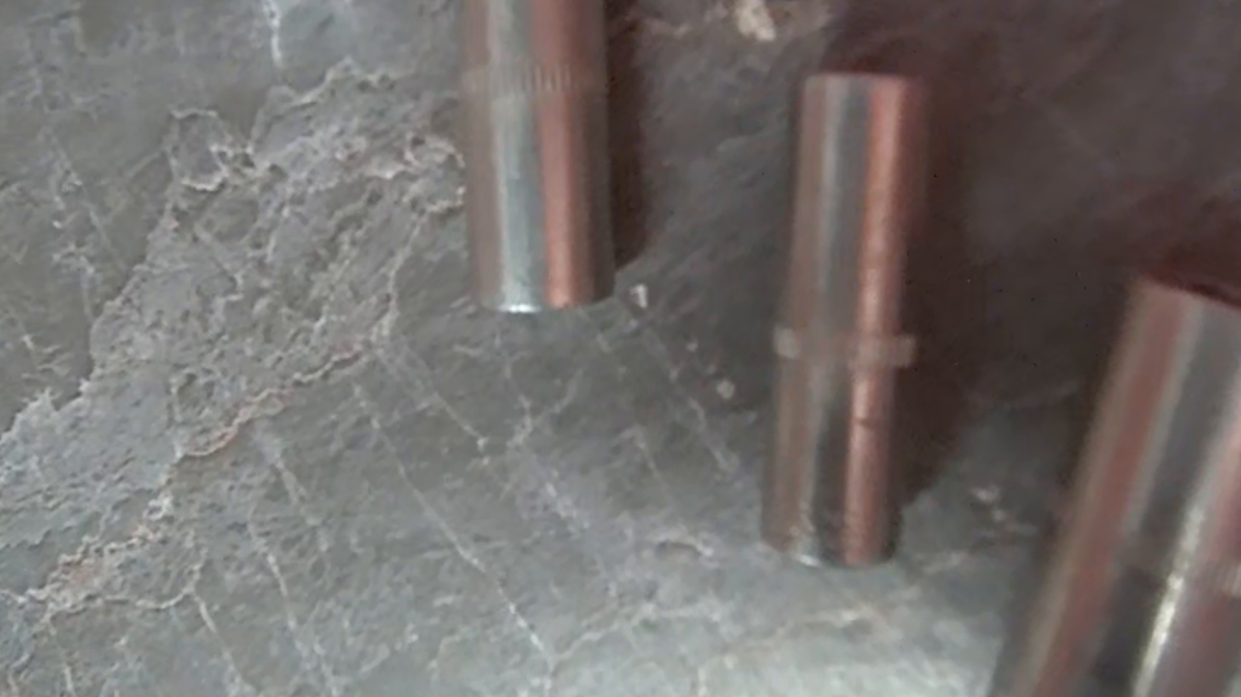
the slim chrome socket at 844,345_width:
0.013 metres
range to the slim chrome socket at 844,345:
0.117 metres
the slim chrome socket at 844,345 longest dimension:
0.047 metres
